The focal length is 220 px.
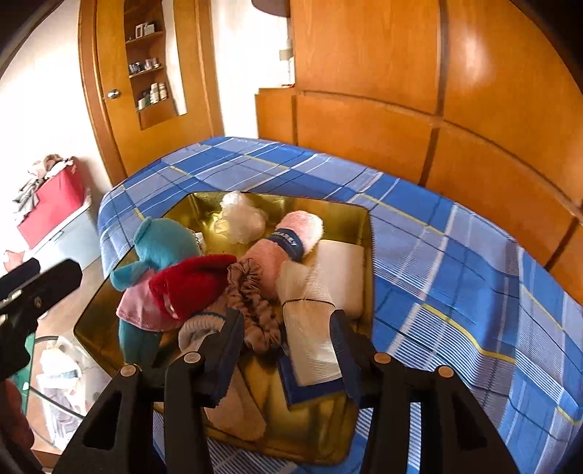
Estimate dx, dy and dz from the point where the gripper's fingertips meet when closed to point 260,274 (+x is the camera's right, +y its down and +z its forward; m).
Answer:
(-0.024, -0.019, 0.069)

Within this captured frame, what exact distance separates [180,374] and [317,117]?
60.4 centimetres

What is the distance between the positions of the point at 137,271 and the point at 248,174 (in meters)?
0.346

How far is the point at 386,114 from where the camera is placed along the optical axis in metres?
0.376

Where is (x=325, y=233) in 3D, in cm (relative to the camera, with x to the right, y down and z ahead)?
(5.3, -3.0, 30.1)

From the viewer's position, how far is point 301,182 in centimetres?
41.4

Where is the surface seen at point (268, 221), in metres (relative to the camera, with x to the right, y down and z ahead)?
(-0.026, -0.047, 0.315)

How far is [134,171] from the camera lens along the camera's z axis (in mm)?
1266

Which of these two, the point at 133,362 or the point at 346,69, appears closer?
the point at 133,362

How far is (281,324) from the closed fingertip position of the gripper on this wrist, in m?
0.053

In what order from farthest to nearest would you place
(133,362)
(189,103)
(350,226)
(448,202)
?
(189,103), (448,202), (350,226), (133,362)

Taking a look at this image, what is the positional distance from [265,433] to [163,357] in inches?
4.87

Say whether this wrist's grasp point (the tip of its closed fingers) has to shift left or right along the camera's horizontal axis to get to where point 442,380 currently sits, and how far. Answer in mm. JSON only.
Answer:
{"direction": "right", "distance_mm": 55}

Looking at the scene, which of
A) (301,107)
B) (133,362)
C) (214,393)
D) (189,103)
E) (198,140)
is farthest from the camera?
(198,140)

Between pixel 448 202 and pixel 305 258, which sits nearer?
pixel 305 258

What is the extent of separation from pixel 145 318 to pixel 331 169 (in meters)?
0.432

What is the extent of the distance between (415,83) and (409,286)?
0.388 meters

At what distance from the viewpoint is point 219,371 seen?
0.071m

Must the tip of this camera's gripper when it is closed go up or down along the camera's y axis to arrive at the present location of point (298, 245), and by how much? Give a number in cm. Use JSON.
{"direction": "up", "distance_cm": 4.7}

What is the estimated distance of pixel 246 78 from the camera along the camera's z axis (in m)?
1.130

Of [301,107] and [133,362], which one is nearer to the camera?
[133,362]

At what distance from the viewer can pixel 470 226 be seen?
30.0 centimetres

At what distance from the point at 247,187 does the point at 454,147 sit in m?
0.425

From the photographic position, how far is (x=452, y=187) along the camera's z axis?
356 mm

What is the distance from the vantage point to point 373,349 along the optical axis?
0.268 feet

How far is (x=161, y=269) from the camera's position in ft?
0.598

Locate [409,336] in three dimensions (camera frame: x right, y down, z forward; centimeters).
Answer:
(12.3, 8.1, 19.0)
